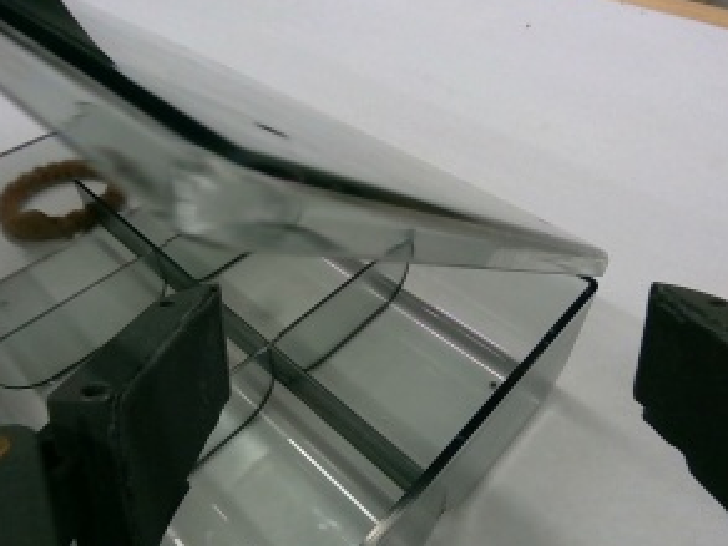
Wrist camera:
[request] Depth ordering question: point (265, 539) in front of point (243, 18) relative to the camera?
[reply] Yes.
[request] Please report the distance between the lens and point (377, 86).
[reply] 304 millimeters.
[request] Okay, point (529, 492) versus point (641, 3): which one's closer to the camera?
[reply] Point (529, 492).
